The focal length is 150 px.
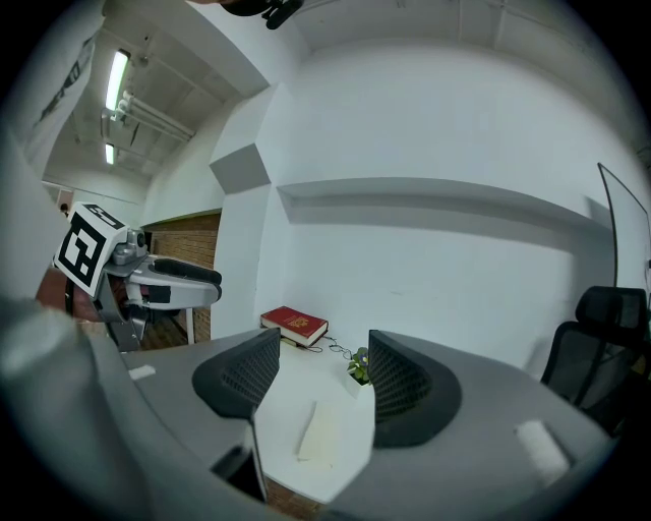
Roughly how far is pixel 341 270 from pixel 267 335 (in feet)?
2.05

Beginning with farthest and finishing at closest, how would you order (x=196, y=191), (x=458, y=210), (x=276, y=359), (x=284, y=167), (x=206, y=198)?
(x=196, y=191)
(x=206, y=198)
(x=284, y=167)
(x=458, y=210)
(x=276, y=359)

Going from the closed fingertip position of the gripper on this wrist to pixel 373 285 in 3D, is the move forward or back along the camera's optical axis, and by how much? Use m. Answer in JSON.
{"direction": "forward", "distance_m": 0.532}

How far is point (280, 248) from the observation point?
0.76 meters

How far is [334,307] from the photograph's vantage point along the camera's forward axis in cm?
69.9

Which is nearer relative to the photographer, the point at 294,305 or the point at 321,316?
the point at 321,316

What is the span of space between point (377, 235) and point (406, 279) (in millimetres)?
221

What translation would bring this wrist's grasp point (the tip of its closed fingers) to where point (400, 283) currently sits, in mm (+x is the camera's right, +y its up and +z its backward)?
(318, -61, -491)

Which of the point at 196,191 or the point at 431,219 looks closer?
the point at 431,219

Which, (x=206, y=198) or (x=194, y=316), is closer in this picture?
(x=206, y=198)

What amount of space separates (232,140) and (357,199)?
0.71m

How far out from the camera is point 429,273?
0.56 meters

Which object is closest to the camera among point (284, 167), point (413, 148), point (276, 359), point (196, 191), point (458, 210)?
point (276, 359)

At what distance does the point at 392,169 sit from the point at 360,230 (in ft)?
0.93

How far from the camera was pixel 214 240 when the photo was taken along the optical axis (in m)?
1.11

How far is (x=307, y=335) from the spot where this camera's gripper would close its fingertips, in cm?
51.0

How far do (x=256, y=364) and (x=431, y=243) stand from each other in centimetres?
69.0

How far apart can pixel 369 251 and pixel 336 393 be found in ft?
1.76

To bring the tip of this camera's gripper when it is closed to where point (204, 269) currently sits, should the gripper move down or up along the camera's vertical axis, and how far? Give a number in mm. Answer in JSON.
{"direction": "up", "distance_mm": 34}

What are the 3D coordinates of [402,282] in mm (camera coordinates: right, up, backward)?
(319, -109, -596)

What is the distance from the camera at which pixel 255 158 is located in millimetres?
582

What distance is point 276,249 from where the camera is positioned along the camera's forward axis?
740mm

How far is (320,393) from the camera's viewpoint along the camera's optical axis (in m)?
0.36

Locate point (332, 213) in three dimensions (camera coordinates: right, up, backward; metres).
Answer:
(0.032, 0.209, -0.731)

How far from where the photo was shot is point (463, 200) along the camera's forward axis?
0.51 m

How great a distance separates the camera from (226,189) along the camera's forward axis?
78.0cm

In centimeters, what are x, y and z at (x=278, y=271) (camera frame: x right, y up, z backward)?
(-24.3, -7.7, -76.5)
